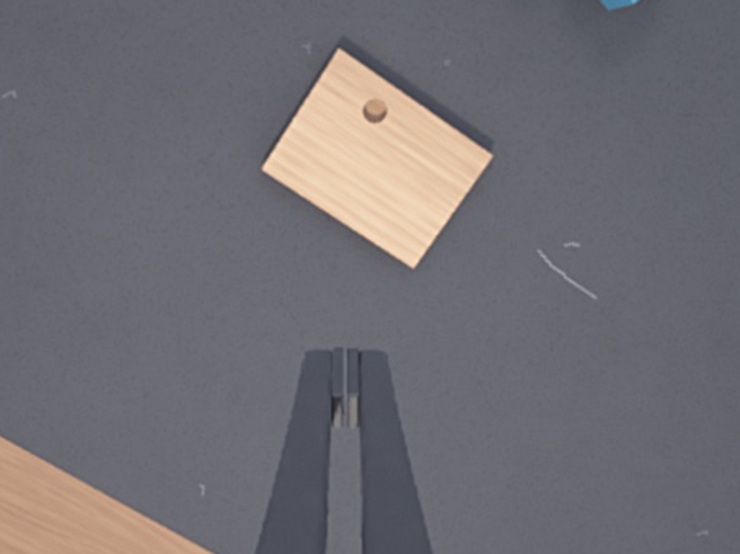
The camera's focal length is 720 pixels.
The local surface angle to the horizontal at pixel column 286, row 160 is 0°.
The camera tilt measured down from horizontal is 74°.
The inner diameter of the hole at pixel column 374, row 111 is 1 cm.
